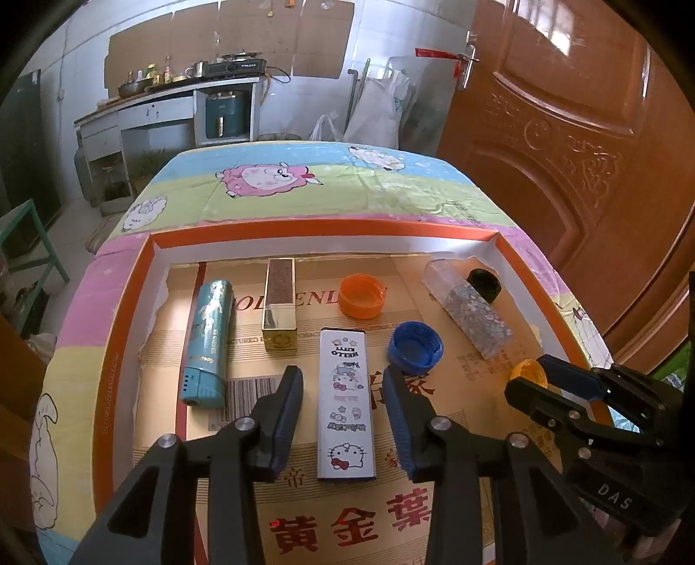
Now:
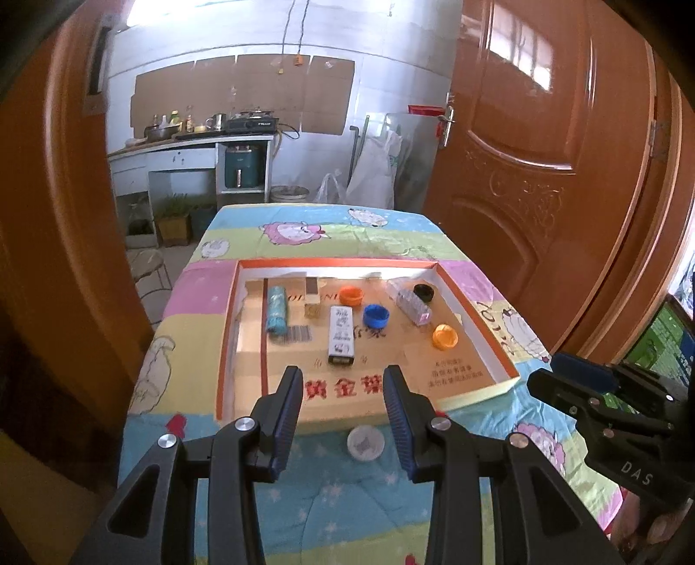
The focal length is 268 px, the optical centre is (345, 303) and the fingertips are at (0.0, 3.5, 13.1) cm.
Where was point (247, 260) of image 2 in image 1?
[171, 233]
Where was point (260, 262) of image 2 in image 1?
[193, 233]
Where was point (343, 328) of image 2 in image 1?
[349, 396]
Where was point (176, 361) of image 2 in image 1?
[60, 448]
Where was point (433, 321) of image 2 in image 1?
[506, 345]
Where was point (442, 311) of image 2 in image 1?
[516, 323]
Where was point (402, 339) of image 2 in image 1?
[464, 394]
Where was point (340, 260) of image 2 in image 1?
[338, 221]
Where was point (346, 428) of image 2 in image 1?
out of view
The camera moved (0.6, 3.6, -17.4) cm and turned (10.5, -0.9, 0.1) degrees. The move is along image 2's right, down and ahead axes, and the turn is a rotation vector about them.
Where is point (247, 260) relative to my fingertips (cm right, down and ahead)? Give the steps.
In image 1: (171, 233)
Lens distortion: too large to triangulate
Depth by eye ≈ 33.4 cm
Right of the camera ≈ -12.9 cm
Down from the camera ≈ -5.7 cm
Offset = (right, down, depth) − fingertips = (-12.9, -5.7, 33.4) − (0.0, 3.5, 13.1) = (-12.9, -9.2, 20.3) cm
Between the fingers? no
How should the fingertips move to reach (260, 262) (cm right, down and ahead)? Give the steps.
In image 1: (193, 233)
Lens distortion: too large to triangulate
Depth by eye ≈ 34.0 cm
Right of the camera ≈ -11.2 cm
Down from the camera ≈ -5.5 cm
Offset = (right, down, depth) − fingertips = (-11.2, -5.5, 34.0) − (0.0, 3.5, 13.1) = (-11.2, -9.0, 20.9) cm
Between the fingers? no
